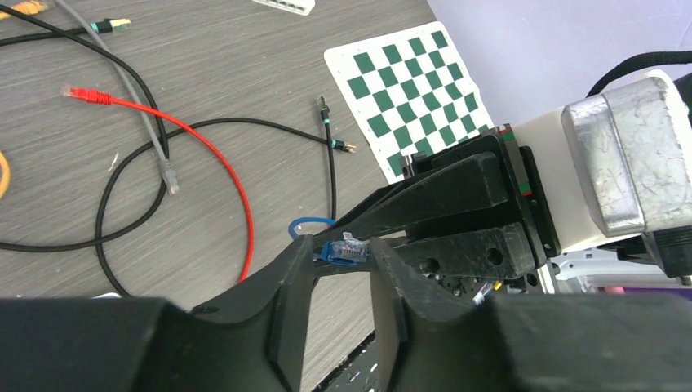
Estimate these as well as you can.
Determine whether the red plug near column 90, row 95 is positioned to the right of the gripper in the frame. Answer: Nope.
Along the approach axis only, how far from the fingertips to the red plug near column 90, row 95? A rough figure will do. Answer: 0.24 m along the approach axis.
